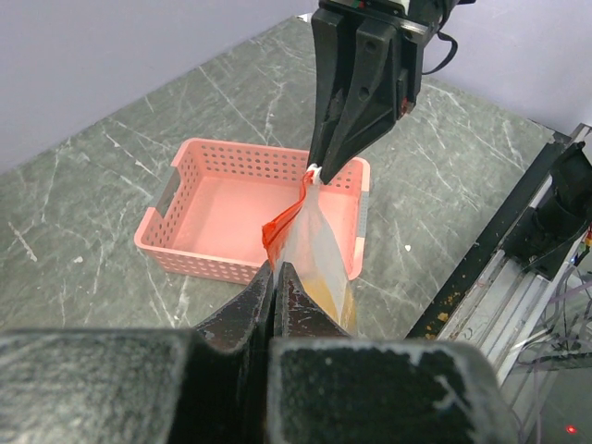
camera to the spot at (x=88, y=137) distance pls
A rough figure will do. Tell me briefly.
From where the picture was taken, the spot at (x=88, y=137) is about 28 inches away.
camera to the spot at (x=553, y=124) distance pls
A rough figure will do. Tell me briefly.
From where the picture was taken, the spot at (x=553, y=124) is about 30 inches away.
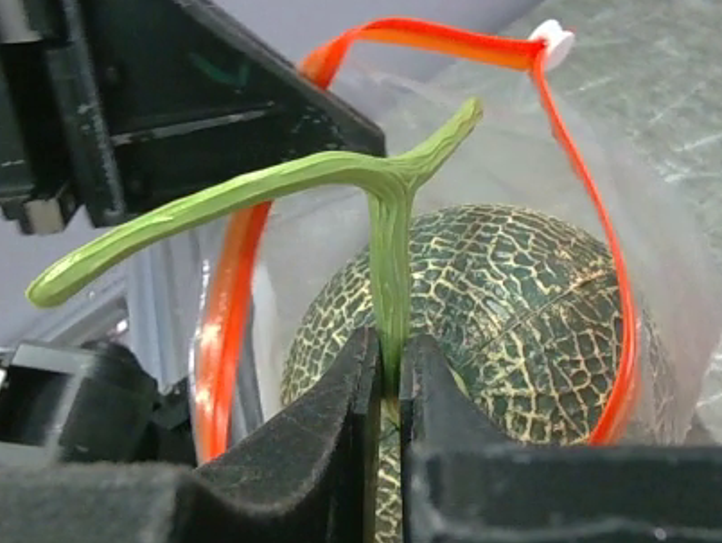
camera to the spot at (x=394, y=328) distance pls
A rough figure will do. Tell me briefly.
From where the picture was taken, the spot at (x=394, y=328) is about 6 inches away.
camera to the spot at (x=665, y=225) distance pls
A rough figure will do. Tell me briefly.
From where the picture was taken, the spot at (x=665, y=225) is about 15 inches away.
